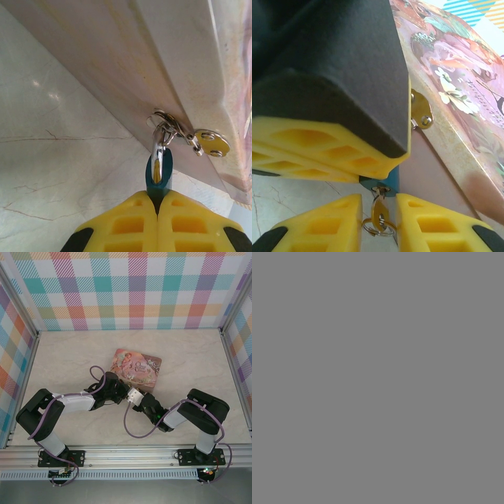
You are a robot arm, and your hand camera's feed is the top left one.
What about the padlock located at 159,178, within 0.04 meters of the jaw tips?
Yes.
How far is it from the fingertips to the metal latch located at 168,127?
About 0.037 meters.
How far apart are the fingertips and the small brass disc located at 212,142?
About 0.039 meters.
